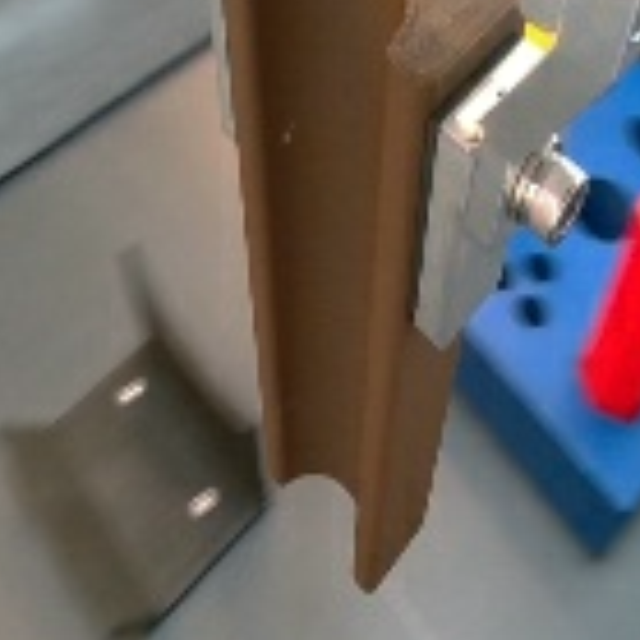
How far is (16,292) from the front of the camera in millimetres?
495

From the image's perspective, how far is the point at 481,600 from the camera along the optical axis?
1.306 ft

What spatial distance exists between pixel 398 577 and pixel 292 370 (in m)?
0.229

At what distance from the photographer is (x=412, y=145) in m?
0.114

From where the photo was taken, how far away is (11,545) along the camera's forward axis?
414 mm

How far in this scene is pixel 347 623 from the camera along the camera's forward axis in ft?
1.289

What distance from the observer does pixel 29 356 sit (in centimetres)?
47.2

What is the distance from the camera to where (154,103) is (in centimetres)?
57.9

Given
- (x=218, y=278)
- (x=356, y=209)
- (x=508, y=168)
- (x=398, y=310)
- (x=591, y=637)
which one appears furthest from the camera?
(x=218, y=278)

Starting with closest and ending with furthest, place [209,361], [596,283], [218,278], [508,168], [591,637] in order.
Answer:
[508,168]
[591,637]
[596,283]
[209,361]
[218,278]

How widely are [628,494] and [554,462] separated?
0.138 ft

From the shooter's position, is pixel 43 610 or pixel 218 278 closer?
pixel 43 610

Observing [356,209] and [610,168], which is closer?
[356,209]

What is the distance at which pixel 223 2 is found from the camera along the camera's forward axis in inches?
5.27

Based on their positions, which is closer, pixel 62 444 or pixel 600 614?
pixel 600 614

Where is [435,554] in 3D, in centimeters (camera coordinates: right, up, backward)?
(6.6, -10.1, -41.0)

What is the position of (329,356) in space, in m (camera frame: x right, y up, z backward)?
(0.003, -0.008, -0.198)

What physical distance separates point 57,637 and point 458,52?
0.364m

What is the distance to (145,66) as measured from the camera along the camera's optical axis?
22.98 inches

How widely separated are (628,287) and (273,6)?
0.867ft

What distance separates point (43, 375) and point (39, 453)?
61 millimetres

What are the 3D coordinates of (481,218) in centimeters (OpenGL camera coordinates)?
(2.6, 1.2, -11.8)

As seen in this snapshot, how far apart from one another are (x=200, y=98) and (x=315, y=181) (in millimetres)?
444
